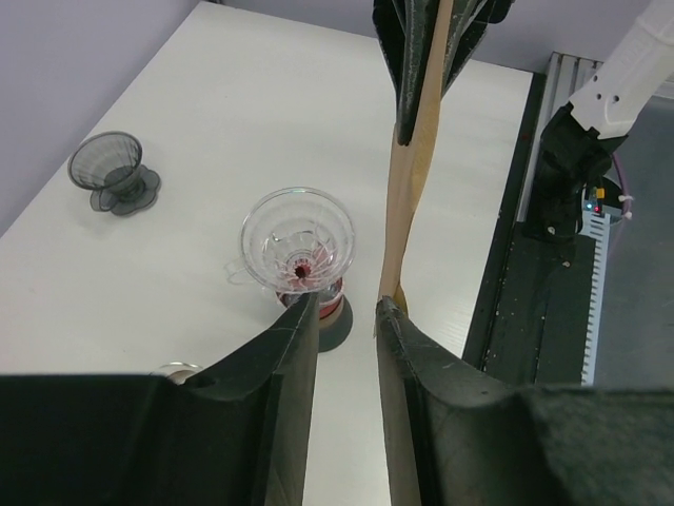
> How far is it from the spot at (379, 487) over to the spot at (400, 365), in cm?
Estimated: 44.6 centimetres.
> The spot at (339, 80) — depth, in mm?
Estimated at 756 millimetres.
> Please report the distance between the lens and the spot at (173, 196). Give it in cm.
Roughly 65.1 centimetres from the viewpoint.
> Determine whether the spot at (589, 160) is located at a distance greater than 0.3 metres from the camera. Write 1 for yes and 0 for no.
1
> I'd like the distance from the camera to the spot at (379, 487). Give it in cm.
Estimated at 45.9 centimetres.
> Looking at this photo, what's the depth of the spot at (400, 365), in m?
I'd estimate 0.085 metres.
